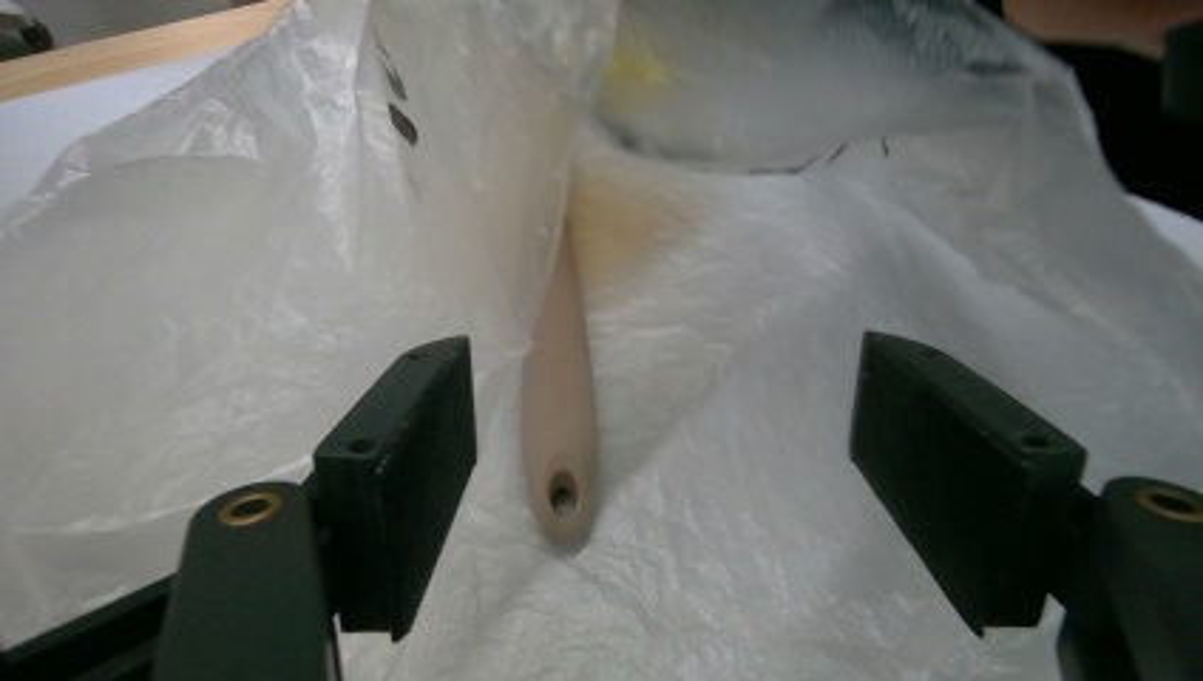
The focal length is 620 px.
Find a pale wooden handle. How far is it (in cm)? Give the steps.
Position in the image: (557, 378)
Edges: (526, 385), (591, 385)
Size in pixels = 591 - 526 = 65 px
Actual size ≈ 2.1 cm
Depth = focal length × actual size / size in pixels = 620 × 2.1 / 65 = 20.0 cm
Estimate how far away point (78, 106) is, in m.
0.29
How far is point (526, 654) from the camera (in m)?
0.15
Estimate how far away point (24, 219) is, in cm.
23.7
